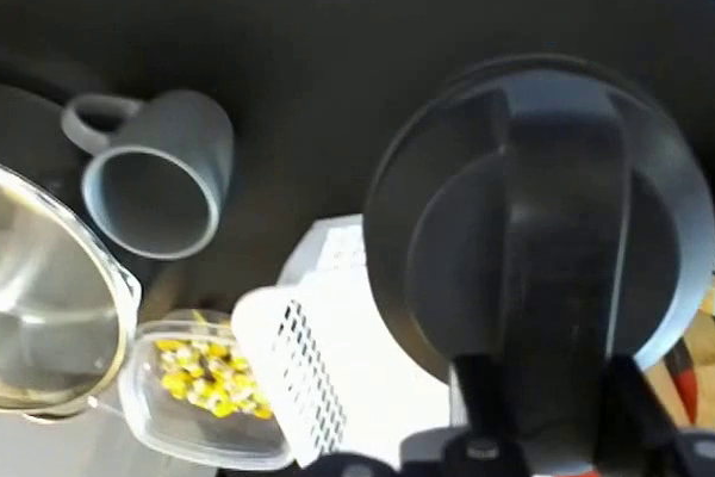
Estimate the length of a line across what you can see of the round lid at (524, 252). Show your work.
Physical size ≈ 6.6 cm
Opposite edges: (437, 373), (640, 95)
Size in pixels = √((640 − 437)² + (373 − 95)²) = 344 px
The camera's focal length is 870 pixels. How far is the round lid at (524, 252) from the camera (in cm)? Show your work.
Depth = focal length × physical size / size in pixels = 870 × 6.6 / 344 = 16.7 cm
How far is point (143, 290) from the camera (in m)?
0.696
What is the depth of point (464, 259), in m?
0.166
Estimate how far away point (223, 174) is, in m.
0.604
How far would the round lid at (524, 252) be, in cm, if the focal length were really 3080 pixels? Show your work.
Depth = focal length × physical size / size in pixels = 3080 × 6.6 / 344 = 59.1 cm
